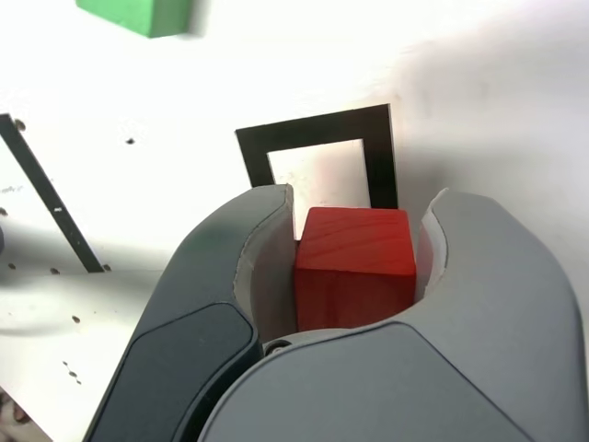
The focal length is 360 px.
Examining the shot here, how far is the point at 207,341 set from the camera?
0.223 ft

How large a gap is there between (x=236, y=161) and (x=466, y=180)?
0.485ft

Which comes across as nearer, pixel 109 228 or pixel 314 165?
pixel 314 165

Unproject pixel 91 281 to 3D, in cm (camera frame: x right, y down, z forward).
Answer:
(-19.4, 5.8, 34.6)

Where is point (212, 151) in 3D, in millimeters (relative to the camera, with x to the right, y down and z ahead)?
(-54, -48, 245)

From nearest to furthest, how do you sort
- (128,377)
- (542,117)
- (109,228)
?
(128,377) → (542,117) → (109,228)

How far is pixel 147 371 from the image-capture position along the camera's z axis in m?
0.064

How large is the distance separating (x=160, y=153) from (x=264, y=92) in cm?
9.0

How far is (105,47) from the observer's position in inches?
8.75

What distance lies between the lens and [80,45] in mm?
225

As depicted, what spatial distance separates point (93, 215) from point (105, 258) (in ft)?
0.148

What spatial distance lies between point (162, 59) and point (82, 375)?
415 millimetres

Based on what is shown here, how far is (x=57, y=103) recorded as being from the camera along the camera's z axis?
250mm

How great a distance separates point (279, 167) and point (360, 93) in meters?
0.070

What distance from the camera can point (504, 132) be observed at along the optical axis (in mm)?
201

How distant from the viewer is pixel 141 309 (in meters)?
0.353

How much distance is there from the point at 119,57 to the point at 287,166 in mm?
126

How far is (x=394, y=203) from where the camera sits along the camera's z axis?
238 millimetres

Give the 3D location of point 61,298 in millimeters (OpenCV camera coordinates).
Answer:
(-240, 81, 371)

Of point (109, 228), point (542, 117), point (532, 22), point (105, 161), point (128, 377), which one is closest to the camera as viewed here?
point (128, 377)

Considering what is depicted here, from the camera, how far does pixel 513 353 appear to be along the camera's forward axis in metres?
0.056

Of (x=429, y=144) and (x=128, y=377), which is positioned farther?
(x=429, y=144)

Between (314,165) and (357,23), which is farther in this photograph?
(314,165)
